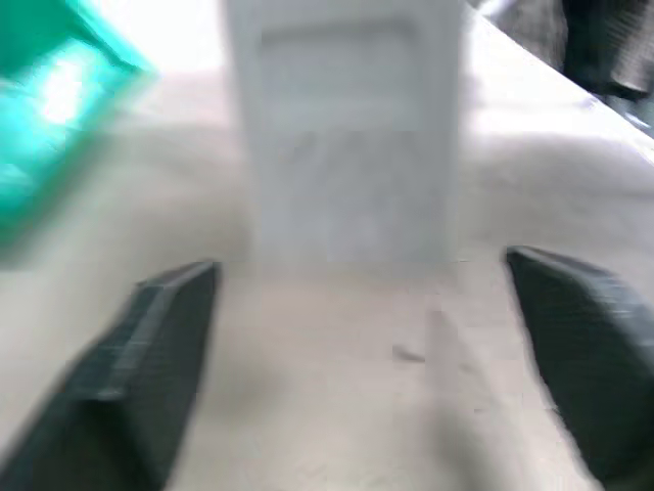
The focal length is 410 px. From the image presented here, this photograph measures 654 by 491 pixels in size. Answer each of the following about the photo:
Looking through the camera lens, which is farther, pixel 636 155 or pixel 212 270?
pixel 636 155

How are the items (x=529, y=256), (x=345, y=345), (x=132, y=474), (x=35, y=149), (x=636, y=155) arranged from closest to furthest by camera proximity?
(x=132, y=474) → (x=529, y=256) → (x=345, y=345) → (x=35, y=149) → (x=636, y=155)

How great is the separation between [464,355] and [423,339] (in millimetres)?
12

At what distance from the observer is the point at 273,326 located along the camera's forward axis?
0.116 m

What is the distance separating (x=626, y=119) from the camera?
0.800 ft

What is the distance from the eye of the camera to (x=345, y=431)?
96mm

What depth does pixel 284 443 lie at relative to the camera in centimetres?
9.1

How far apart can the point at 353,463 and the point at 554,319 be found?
0.176ft

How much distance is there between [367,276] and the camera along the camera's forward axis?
0.437ft

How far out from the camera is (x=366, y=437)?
95mm

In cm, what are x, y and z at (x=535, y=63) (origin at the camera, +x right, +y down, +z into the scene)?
(16.8, -14.7, 32.1)

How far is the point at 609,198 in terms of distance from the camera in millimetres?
175

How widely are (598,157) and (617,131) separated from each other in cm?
4.3

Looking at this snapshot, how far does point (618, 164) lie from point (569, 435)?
0.583 ft

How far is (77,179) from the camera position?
17.2 centimetres

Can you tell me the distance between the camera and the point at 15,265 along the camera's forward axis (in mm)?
133

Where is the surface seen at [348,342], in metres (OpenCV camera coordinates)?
(0.006, 0.027, 0.115)

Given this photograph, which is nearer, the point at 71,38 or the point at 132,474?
the point at 132,474

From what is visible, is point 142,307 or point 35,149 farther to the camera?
point 35,149

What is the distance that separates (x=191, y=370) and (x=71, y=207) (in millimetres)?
118

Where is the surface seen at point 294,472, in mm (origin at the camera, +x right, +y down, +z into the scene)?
(-7, 49, 87)

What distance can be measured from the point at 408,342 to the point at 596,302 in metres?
0.058

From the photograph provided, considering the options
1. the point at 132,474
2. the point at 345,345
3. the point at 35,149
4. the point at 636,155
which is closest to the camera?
the point at 132,474
